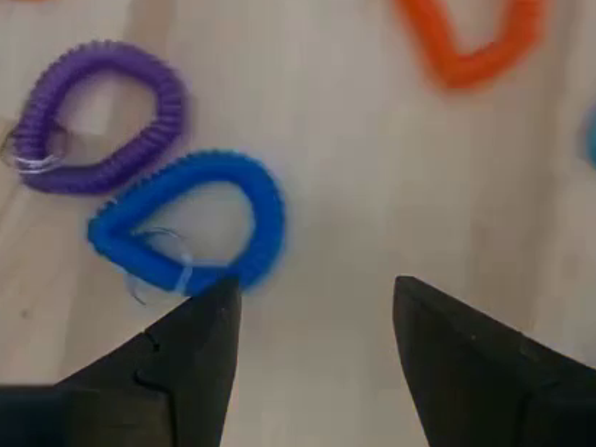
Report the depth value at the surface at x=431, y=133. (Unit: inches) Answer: Its depth is about 5.7 inches.
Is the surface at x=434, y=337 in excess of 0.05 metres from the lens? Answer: yes
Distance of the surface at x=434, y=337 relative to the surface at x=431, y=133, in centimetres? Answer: Around 7.8 centimetres.
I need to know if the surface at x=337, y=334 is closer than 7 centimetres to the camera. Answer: no
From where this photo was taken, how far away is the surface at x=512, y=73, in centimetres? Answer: It's roughly 14.3 centimetres from the lens.
